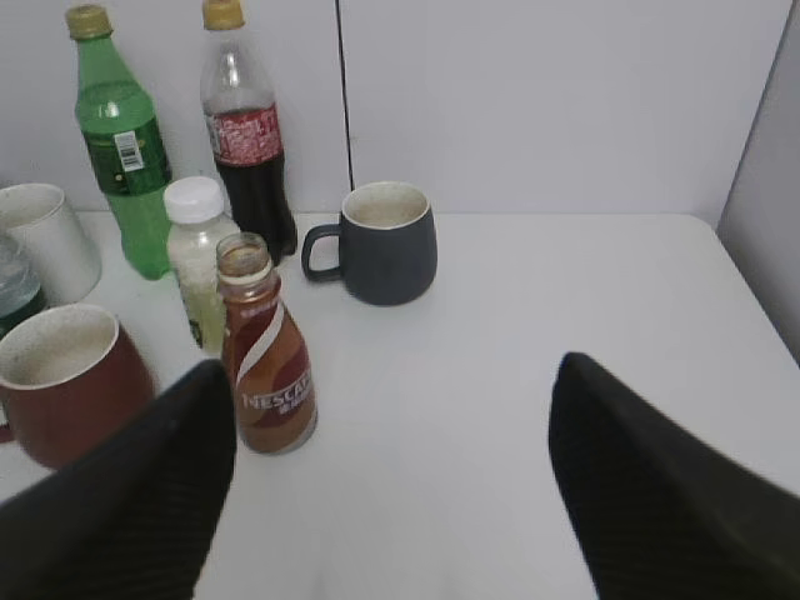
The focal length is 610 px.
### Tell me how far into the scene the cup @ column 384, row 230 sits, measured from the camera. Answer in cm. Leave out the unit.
48.7

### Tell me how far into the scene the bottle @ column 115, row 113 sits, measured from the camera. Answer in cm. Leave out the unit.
48.7

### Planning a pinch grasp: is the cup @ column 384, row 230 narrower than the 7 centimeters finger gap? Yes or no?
No.

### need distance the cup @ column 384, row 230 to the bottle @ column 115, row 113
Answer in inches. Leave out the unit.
9.1

